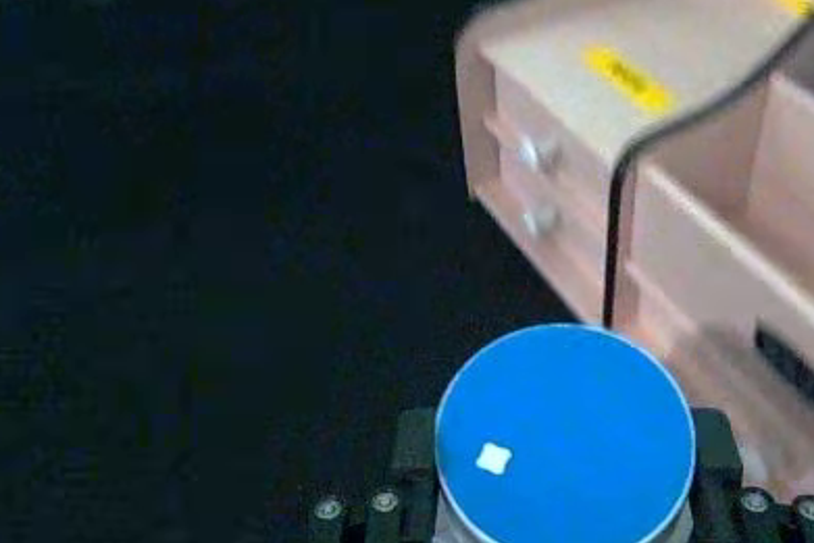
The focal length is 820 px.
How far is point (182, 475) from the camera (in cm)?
28.9
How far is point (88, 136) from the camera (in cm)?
44.4
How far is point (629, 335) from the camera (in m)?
0.324
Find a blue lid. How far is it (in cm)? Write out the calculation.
Pixel: (565, 408)
Edges: (438, 444), (694, 444)
Span in pixels = 694 − 438 = 256 px
True span ≈ 4.5 cm
Depth = focal length × true span / span in pixels = 820 × 4.5 / 256 = 14.4 cm
